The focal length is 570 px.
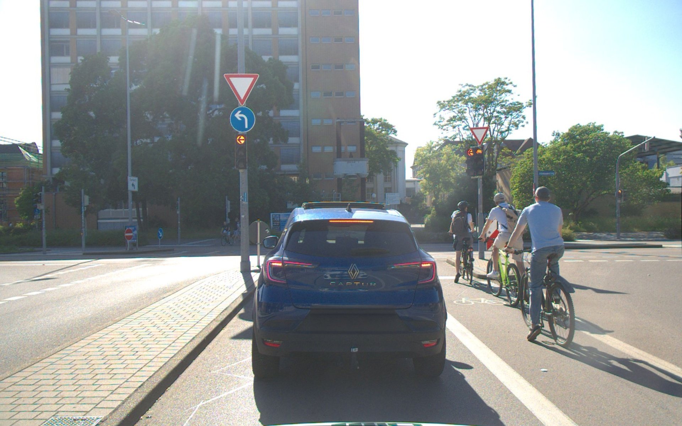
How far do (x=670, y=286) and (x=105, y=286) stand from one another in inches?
476

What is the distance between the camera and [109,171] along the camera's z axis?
170ft

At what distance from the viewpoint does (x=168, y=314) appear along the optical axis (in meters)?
7.86

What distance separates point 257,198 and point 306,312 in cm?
4917

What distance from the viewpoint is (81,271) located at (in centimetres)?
1714

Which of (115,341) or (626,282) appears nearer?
(115,341)

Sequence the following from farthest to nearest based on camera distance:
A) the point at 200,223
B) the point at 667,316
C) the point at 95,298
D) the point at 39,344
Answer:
the point at 200,223, the point at 95,298, the point at 667,316, the point at 39,344

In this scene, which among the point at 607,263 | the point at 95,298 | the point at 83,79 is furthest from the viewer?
the point at 83,79

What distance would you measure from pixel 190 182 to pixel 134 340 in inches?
1779

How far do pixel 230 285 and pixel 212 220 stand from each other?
1849 inches

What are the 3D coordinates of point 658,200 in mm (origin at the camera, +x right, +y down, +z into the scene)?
(30776, -817, 56524)

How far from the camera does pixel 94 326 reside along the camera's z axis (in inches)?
311

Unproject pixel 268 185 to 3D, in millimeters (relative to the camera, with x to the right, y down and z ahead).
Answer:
(-8106, -2338, 59577)

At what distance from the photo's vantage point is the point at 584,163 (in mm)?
41650

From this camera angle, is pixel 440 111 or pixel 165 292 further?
pixel 440 111

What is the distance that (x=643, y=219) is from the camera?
1813 inches

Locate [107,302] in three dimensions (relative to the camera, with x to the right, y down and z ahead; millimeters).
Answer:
(-4240, 1567, 10158)

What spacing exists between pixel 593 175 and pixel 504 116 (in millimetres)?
24584

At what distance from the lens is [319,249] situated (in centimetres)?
490

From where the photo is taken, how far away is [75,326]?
7886 mm

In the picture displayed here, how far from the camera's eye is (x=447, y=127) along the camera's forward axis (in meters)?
70.9

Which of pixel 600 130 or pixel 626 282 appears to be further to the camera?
pixel 600 130

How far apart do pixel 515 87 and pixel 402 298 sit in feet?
228
